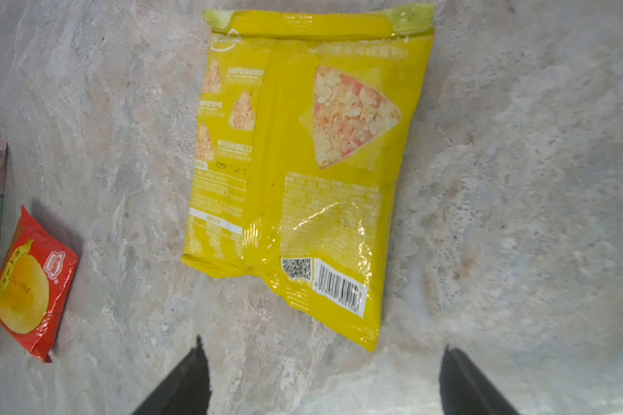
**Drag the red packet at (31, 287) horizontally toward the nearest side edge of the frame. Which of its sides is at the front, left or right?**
left

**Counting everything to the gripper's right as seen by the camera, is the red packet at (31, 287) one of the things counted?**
no

